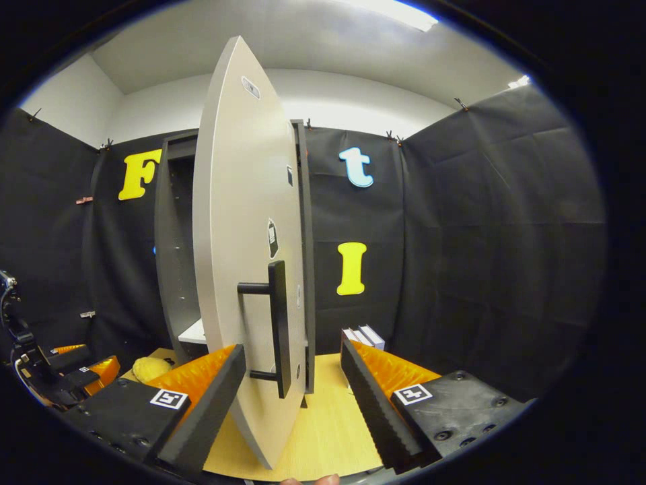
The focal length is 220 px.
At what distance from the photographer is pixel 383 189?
1.22 m

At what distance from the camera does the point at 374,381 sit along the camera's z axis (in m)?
0.08

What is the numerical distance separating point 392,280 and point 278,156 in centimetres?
106.6

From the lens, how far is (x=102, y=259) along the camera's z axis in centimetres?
62.5

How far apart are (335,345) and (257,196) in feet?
3.68

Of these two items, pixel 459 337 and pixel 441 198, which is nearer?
pixel 459 337

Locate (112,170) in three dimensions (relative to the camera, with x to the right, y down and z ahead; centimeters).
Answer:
(-112.4, -48.0, 68.8)

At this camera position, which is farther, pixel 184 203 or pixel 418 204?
pixel 418 204

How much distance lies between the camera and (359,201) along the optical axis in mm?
1174

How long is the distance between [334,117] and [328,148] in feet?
1.08

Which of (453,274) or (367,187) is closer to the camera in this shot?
(453,274)

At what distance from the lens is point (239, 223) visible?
17.7 cm

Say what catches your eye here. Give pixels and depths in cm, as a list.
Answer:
- tall grey cabinet door (241, 256): 17.9 cm

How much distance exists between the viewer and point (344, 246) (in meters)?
1.13

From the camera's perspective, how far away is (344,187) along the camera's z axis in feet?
3.80

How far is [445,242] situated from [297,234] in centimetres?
83.6

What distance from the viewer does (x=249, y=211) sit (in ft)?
0.66

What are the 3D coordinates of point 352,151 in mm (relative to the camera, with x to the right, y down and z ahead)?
(199, -615, 1199)
